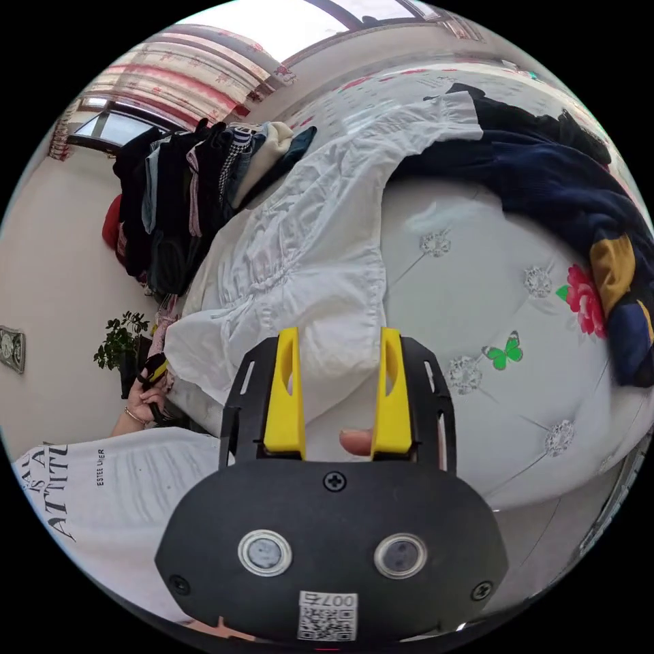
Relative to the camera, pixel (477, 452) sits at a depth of 5.3 inches.
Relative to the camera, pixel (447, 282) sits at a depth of 7.5 inches.
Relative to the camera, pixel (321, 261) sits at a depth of 12.0 inches.
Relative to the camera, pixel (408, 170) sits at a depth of 8.6 inches.
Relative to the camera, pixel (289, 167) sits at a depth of 19.7 inches.
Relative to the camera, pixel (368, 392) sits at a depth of 8.7 inches.
